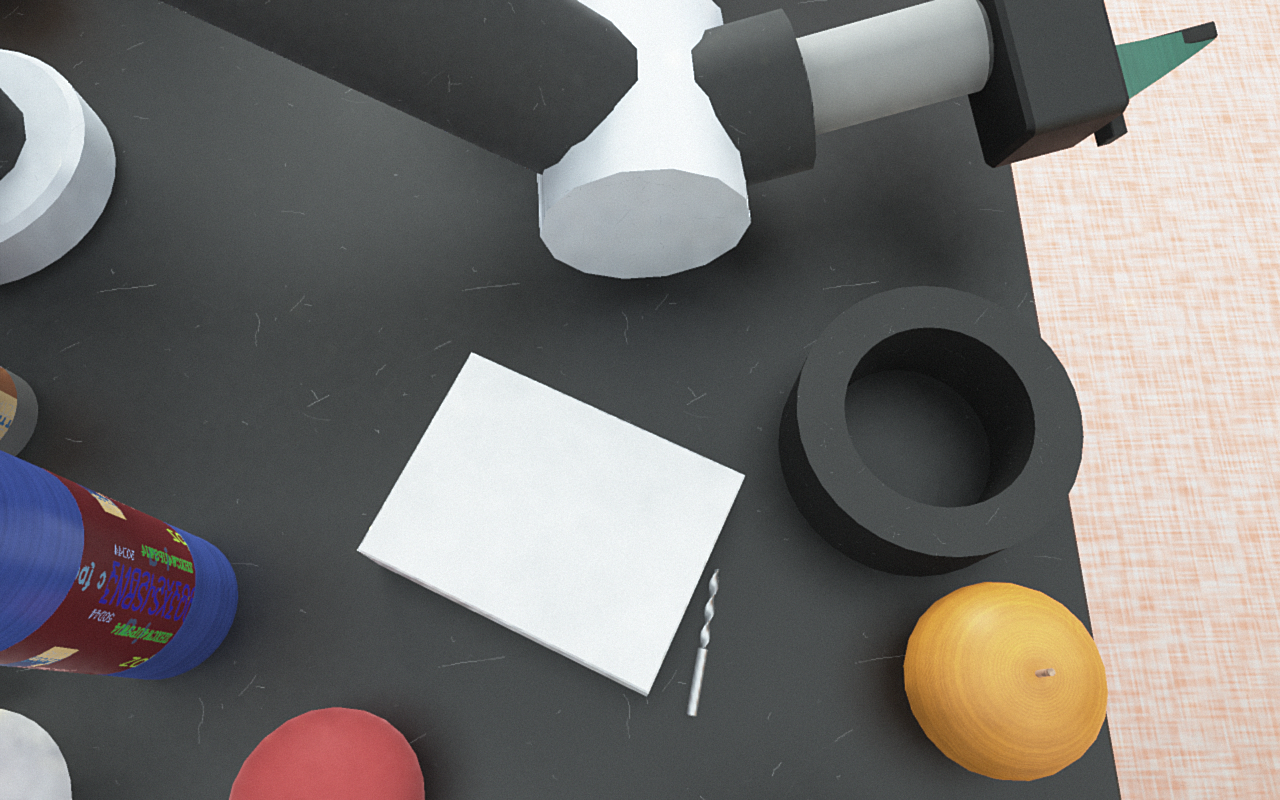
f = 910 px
Question: how far away is the spot at pixel (1029, 700) from the camera in this shot
Measure in centimeters.
Answer: about 31.1 centimeters

Question: What's the range from the camera to the spot at pixel (938, 685) in centimeters?
Answer: about 32.5 centimeters

Question: For the log: distance between the box seen at (555, 521) and the spot at pixel (884, 282) in centimeters?
Answer: about 19.9 centimeters

Question: What is the distance between the camera and the box seen at (555, 521) in centimeters?
Answer: about 36.0 centimeters

Question: Camera-to-spot at pixel (884, 282) range in centimeters?
Answer: about 43.6 centimeters

Question: What's the depth to the spot at pixel (440, 67) in centimeters?
Answer: about 31.3 centimeters

